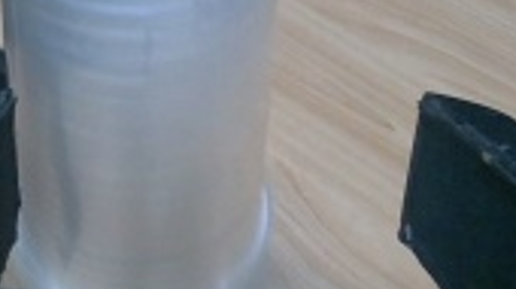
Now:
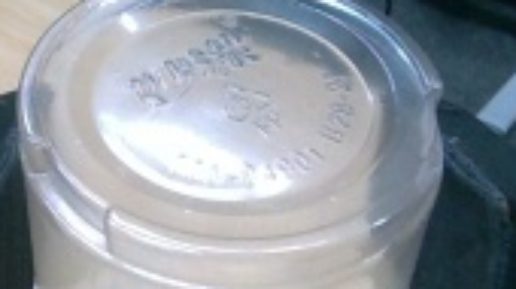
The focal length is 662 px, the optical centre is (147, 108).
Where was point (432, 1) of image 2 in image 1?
out of view
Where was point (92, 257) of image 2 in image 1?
moved
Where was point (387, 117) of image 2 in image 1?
moved
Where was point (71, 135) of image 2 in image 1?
moved
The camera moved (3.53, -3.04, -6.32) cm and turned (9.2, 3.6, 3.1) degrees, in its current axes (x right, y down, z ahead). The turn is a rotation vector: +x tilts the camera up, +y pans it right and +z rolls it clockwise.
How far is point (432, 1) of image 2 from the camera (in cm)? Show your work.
In image 1: out of view, so can't triangulate
Depth ≈ 186.1 cm
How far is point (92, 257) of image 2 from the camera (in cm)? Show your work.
In image 1: it moved, so can't triangulate
Depth ≈ 7.1 cm
